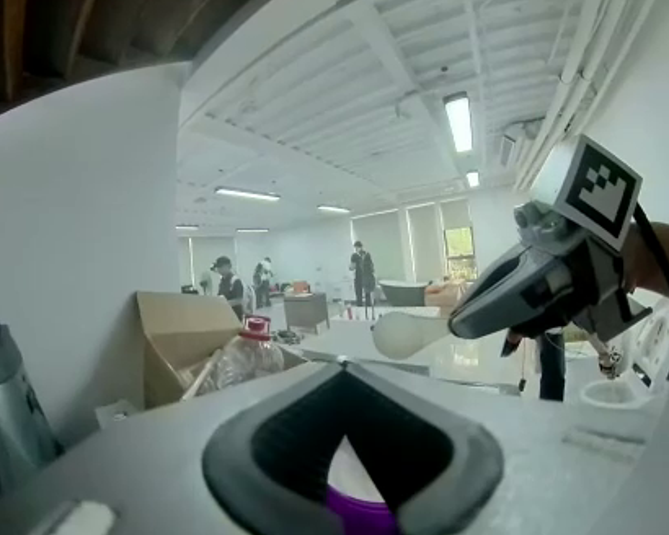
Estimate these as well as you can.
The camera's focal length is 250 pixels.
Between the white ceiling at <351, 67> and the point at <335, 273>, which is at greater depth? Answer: The point at <335, 273>.
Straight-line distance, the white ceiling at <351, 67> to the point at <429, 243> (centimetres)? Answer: 347.8 centimetres.
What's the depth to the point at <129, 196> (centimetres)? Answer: 97.5 centimetres.
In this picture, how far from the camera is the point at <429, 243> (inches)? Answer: 172.0 inches.
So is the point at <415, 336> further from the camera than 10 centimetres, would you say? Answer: Yes.
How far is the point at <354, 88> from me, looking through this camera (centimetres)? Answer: 175.5 centimetres.
